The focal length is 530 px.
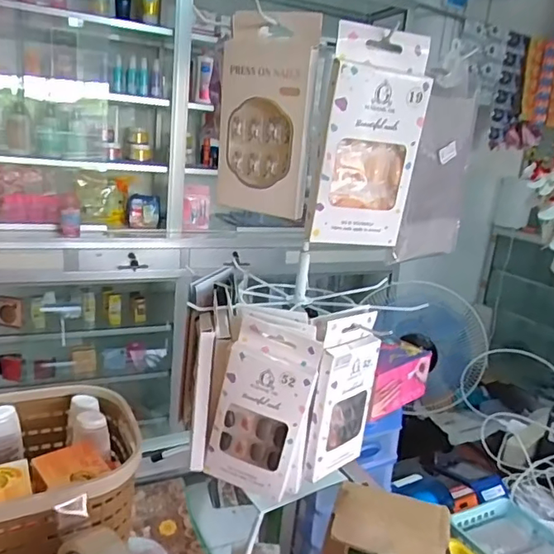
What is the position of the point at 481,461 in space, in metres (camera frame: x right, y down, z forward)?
(0.414, 0.374, 1.077)

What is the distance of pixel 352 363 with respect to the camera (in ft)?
1.468

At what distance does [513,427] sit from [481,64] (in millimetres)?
1800

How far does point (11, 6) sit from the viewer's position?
1704 millimetres

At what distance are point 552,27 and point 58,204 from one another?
229.6 centimetres

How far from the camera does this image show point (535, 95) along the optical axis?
8.349 ft

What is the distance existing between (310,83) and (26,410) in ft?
1.337

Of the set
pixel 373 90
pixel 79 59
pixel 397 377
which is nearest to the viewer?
pixel 373 90

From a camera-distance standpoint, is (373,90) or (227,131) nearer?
(373,90)

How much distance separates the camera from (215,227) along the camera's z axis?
2.024 metres

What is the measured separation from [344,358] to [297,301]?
0.085 metres

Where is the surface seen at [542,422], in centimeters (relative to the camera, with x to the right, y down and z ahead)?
(53.3, 29.1, 106.8)

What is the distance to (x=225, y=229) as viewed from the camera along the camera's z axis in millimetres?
2034

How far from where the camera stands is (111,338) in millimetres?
1906

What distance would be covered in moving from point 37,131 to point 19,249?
39.0cm

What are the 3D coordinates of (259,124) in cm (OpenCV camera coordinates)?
(-1.3, -11.1, 38.8)

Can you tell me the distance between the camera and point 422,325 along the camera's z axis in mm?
1709

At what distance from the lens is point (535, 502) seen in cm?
95.6

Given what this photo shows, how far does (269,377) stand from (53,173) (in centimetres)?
179.2

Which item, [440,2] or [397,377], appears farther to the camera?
[440,2]

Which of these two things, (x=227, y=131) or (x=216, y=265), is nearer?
(x=227, y=131)

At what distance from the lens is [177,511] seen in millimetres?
1849

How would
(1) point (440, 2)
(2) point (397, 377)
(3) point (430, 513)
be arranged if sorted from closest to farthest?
(3) point (430, 513), (2) point (397, 377), (1) point (440, 2)
